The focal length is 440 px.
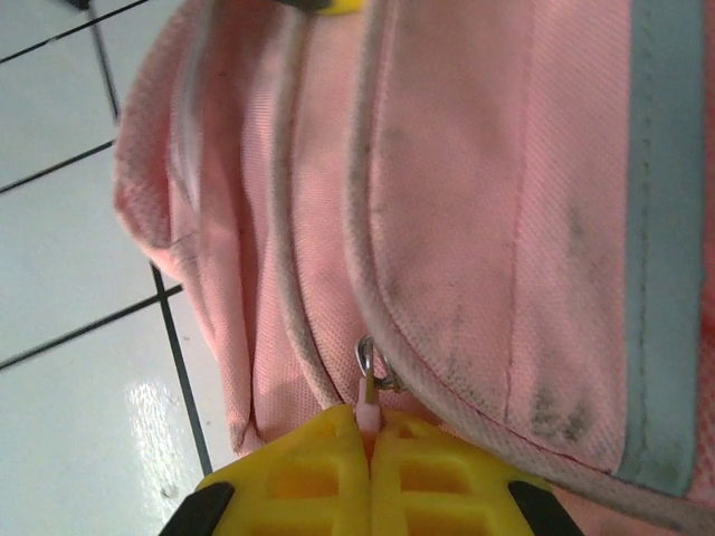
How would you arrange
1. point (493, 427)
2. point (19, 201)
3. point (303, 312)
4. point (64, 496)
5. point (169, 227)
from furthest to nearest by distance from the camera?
point (19, 201)
point (64, 496)
point (169, 227)
point (303, 312)
point (493, 427)

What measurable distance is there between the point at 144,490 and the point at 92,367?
0.06 m

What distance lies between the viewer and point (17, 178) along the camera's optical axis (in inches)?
9.47

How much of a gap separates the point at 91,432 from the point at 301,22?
7.11 inches

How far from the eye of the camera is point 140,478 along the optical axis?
177 millimetres

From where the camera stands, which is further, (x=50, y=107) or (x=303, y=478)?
(x=50, y=107)

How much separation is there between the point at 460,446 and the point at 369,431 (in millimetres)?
16

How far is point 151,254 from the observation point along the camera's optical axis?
0.14m

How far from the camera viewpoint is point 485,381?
75 millimetres

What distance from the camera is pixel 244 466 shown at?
69 mm

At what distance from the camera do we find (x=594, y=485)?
66 millimetres

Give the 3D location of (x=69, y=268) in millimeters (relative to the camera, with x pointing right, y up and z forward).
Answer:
(-142, 2, 216)

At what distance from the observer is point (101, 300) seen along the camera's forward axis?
0.679ft

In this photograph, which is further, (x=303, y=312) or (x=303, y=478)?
(x=303, y=312)

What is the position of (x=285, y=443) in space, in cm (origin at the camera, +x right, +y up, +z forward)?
(-1.2, -2.9, 7.6)

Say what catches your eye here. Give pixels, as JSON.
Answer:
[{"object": "bag", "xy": [480, 169]}]

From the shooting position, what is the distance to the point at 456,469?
0.228 feet

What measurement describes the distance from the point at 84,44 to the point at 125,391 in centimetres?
22.0
